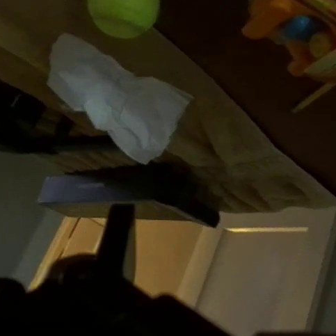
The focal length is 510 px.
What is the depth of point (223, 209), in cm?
80.9
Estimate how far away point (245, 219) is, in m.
2.525
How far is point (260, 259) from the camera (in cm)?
234.5
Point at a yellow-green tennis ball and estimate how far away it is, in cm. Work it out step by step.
Position in the image: (124, 0)
Endpoints: (86, 1), (159, 1)
Size in pixels = 159 - 86 = 73 px
True size ~ 6.3 cm
Depth = focal length * true size / size in pixels = 510 * 6.3 / 73 = 44.0 cm
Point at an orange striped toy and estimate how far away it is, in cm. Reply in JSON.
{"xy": [328, 14], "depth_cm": 35.4}
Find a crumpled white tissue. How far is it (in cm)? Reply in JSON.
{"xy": [119, 97], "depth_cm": 59.4}
